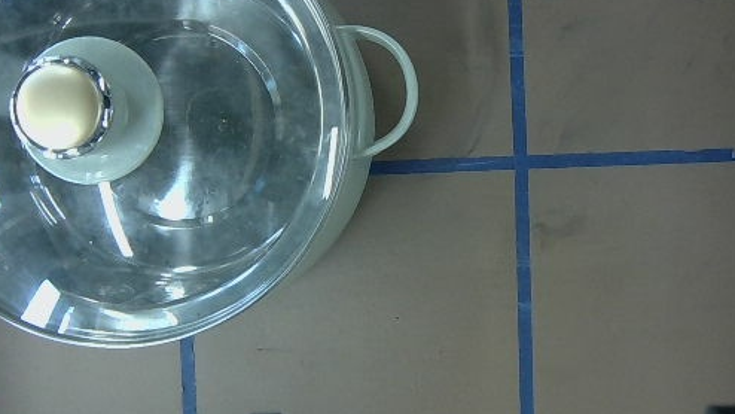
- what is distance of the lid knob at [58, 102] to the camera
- I'd say 29.8 centimeters.
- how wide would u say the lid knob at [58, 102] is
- Looks like 3.7 centimeters.
